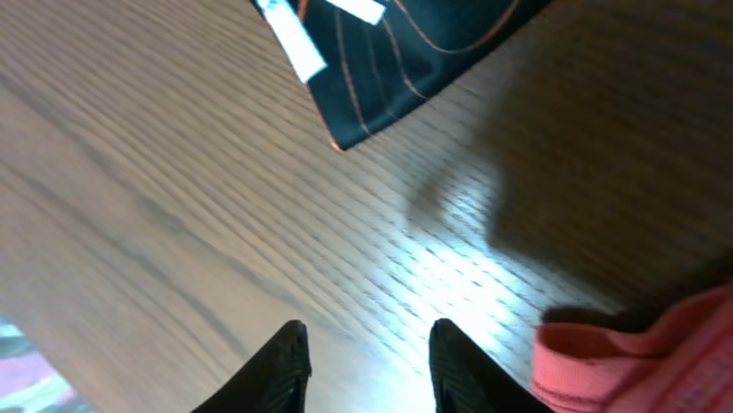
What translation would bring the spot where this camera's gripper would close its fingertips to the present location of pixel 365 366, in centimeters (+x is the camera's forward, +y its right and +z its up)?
(5.9, -0.1, -3.2)

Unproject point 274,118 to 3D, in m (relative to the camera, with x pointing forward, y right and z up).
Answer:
(0.141, -0.036, 0.033)

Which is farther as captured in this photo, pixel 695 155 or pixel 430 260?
pixel 430 260

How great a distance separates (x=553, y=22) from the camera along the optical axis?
9.2 cm

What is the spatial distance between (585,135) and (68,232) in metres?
0.303

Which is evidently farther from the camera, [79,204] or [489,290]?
[79,204]

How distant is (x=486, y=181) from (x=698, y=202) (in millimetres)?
50

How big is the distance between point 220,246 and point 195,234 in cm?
1.7

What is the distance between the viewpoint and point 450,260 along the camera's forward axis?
12.3 centimetres

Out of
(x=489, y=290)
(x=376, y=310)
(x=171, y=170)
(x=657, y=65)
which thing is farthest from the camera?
(x=171, y=170)

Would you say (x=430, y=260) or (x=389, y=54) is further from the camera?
(x=430, y=260)

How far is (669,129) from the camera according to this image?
88 mm

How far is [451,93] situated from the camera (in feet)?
0.356

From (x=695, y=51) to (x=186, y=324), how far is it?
0.241m

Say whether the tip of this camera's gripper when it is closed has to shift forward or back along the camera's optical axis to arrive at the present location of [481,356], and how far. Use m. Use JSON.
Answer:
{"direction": "back", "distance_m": 0.022}

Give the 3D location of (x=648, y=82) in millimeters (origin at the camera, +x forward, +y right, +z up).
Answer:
(87, 66, 30)

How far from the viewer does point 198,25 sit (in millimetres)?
146

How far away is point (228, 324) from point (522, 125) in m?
0.167

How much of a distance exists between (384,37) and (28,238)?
33.0 centimetres

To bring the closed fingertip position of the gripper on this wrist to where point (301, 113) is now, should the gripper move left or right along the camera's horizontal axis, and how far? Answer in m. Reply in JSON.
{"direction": "left", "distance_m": 0.024}

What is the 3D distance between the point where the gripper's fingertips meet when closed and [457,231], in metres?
0.046

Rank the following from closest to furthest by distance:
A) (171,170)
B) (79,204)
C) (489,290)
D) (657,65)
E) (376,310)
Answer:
(657,65) < (489,290) < (376,310) < (171,170) < (79,204)

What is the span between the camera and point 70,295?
0.905 ft

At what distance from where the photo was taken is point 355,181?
132 millimetres

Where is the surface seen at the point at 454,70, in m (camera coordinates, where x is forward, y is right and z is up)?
(0.098, 0.022, 0.036)

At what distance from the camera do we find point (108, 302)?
0.250 m

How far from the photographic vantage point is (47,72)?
206mm
